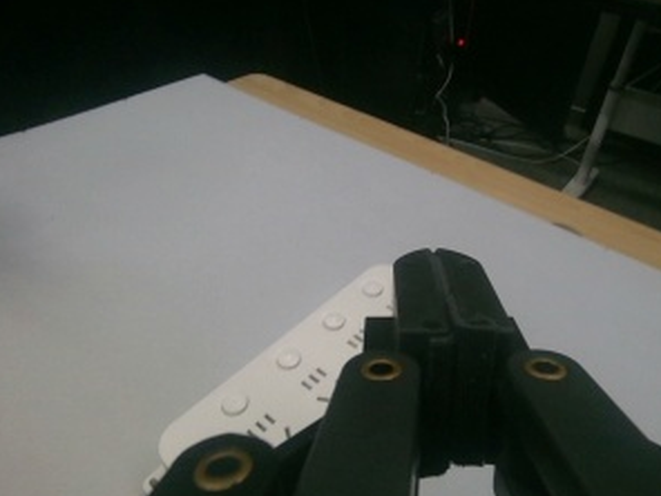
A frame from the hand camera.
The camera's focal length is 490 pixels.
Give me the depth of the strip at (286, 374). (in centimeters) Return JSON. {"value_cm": 30.3}
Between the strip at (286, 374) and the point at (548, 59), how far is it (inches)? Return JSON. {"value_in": 83.0}
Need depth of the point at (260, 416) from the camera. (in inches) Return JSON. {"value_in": 11.0}
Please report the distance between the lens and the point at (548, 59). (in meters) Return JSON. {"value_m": 1.972}
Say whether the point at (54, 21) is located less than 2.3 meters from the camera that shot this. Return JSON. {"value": true}
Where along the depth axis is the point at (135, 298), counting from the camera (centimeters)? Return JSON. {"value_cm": 39.3}
